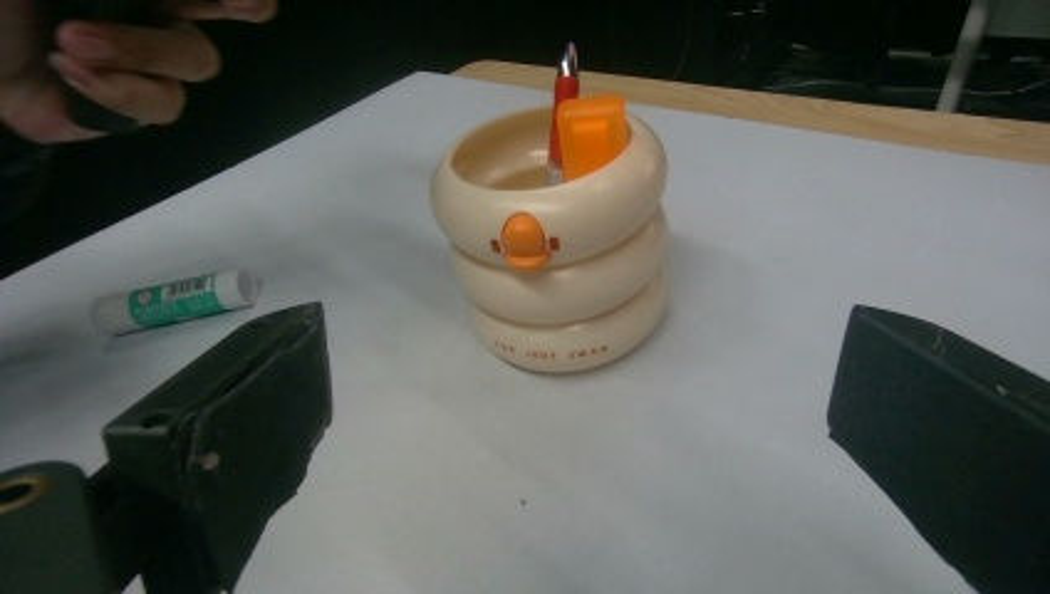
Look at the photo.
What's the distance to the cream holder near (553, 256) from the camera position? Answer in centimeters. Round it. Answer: 20 cm
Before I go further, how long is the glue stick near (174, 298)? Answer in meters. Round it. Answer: 0.10 m
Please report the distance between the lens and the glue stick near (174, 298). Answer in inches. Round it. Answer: 13 in
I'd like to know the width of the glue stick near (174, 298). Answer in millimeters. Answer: 25 mm
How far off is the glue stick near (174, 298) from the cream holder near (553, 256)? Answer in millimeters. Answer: 265 mm
